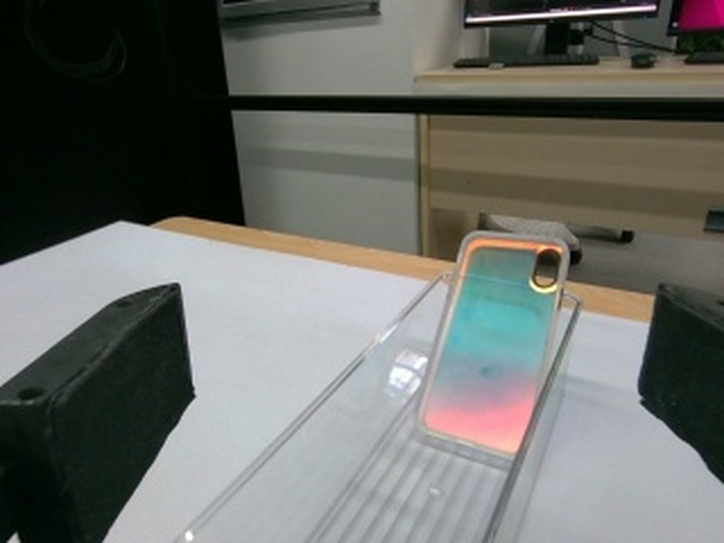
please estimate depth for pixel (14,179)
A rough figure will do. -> 136cm
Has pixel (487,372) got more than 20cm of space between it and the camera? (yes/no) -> yes
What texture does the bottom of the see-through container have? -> Parallel ridges
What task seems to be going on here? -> Putting a phone case into a clear tray, or taking it out
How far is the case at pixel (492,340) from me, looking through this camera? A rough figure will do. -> 32cm
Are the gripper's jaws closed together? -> No, they're wide apart
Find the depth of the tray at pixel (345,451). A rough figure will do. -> 28cm
